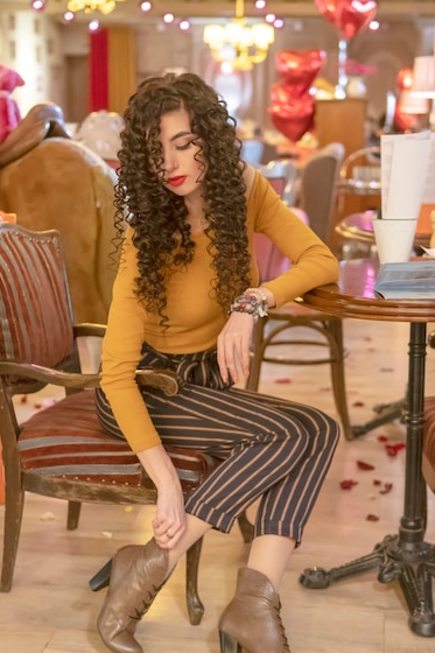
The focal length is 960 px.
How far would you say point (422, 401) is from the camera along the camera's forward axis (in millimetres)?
2282

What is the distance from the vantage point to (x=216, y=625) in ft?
7.26

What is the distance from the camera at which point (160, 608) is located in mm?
2300

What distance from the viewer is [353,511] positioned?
290 cm

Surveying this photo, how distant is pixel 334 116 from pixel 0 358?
6696 millimetres

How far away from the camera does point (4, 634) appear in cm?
217

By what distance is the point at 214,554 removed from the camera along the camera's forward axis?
259 centimetres

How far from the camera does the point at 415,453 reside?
232 centimetres

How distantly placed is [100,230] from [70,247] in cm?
15

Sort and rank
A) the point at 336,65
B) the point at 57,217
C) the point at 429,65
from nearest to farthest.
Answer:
the point at 57,217, the point at 429,65, the point at 336,65

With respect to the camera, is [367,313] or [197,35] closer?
[367,313]

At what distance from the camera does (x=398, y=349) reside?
502 centimetres

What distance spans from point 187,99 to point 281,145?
9.17 m

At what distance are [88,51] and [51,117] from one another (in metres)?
12.3

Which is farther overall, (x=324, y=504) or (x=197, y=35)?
(x=197, y=35)

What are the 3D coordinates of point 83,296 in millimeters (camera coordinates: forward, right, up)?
(4104, -572, 127)

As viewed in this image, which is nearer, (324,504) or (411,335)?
(411,335)

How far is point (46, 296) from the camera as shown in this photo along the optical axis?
2.45 metres

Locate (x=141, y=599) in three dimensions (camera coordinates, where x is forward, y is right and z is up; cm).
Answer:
(198, -16, -56)

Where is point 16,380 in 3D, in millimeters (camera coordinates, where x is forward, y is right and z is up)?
(2341, -489, -132)

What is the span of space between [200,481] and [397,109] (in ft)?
26.0

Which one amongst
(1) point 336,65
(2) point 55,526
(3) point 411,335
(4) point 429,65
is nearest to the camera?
(3) point 411,335

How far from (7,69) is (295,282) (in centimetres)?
275
